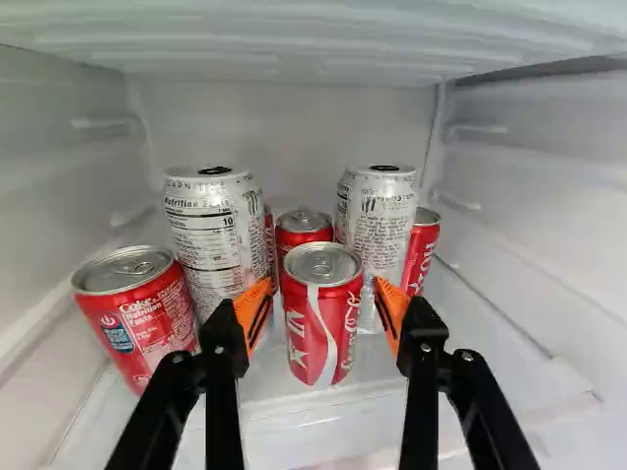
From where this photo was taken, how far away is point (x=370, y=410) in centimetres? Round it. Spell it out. Seventeen centimetres
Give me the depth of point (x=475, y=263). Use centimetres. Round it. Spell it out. Twenty-eight centimetres
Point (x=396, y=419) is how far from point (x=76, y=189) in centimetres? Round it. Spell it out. Thirty centimetres
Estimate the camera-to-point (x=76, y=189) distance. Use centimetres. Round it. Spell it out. Nineteen centimetres
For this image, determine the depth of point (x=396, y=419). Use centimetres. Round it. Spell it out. Sixteen centimetres
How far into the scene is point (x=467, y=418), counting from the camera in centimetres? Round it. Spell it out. Ten centimetres
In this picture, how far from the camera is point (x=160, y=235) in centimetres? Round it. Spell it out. Thirty centimetres
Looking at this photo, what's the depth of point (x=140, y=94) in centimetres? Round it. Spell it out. Twenty-six centimetres
